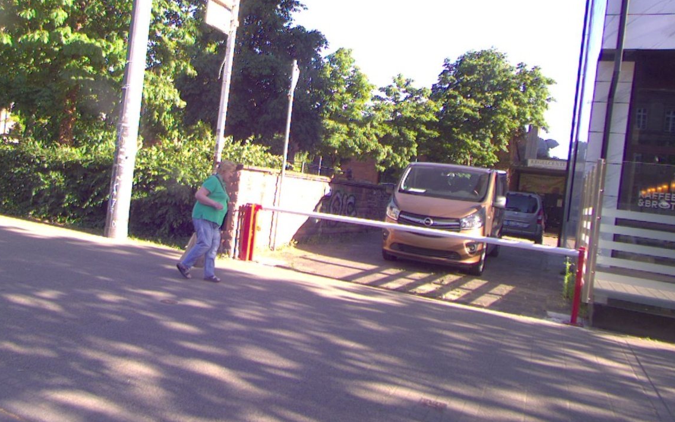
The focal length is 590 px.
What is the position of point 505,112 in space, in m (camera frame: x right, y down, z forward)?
(9.30, -5.36, 34.65)

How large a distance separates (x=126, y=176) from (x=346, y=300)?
199 inches

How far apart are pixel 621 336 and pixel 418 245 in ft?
11.6

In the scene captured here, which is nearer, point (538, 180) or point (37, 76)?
point (37, 76)

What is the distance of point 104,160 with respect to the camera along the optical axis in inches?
468

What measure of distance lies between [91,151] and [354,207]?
21.4 ft

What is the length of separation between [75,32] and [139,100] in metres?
4.10

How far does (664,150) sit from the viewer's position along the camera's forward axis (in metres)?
12.4

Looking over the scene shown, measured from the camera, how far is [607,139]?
12.1 meters

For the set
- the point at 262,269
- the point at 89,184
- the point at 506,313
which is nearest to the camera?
the point at 506,313

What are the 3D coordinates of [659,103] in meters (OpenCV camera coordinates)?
(6.51, -2.14, 13.12)

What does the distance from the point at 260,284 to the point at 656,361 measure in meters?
4.60

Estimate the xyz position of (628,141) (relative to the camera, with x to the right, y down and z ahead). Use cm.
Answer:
(559, -133, 1243)

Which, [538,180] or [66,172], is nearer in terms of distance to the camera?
[66,172]

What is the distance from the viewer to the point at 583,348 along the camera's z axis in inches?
276

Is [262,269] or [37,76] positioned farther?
[37,76]

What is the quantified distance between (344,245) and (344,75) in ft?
72.9

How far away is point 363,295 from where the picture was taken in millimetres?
8470

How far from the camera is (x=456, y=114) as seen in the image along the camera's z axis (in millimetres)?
35077

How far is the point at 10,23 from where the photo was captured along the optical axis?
504 inches

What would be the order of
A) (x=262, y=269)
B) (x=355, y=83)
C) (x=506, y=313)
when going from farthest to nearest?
(x=355, y=83)
(x=262, y=269)
(x=506, y=313)

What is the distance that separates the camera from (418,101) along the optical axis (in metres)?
36.1

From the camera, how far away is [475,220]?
11.0m
